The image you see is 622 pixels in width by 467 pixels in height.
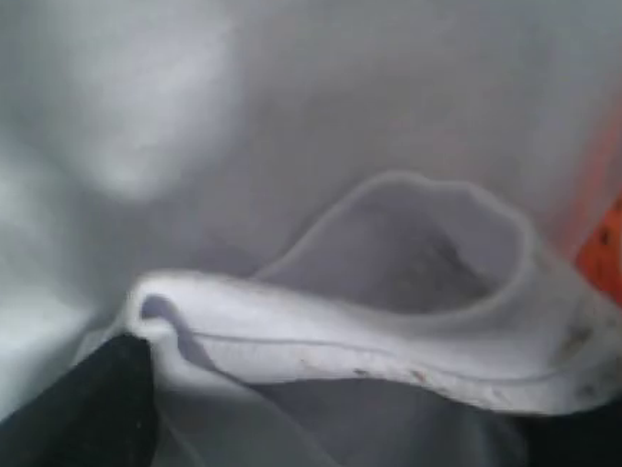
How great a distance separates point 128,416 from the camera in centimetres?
10.8

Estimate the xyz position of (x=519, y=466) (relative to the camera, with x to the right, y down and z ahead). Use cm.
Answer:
(3.2, 3.6, 11.1)

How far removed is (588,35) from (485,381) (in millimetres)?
59

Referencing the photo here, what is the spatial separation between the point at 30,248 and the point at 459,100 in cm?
7.5

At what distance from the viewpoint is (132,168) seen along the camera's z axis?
118 mm

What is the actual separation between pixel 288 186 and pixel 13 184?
4.5cm

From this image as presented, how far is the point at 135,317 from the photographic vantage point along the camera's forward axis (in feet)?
0.358

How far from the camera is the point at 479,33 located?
0.114m

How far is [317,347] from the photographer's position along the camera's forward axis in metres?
0.103

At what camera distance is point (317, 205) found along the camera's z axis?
0.119 metres

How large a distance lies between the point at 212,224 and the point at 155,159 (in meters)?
0.014

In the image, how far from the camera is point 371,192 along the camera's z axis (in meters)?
0.115

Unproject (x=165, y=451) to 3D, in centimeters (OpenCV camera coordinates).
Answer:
(-2.3, 3.4, 11.5)

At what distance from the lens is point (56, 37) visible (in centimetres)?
11.5

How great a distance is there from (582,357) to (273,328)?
0.043 metres

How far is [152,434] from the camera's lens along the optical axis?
0.122m

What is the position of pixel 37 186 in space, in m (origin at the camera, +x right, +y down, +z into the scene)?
(-0.045, -0.008, 0.119)

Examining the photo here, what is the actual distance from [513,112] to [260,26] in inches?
1.74
